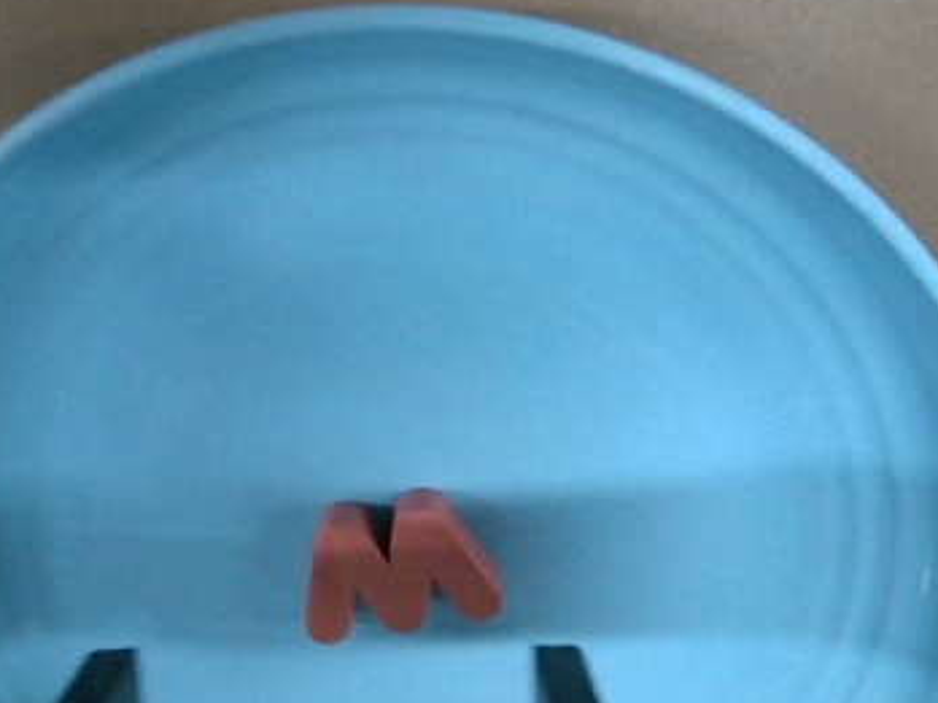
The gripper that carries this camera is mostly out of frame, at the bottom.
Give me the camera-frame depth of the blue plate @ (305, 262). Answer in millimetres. roughly 170 mm
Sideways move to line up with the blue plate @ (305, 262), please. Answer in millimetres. 5 mm left
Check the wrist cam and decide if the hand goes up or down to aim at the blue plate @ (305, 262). up
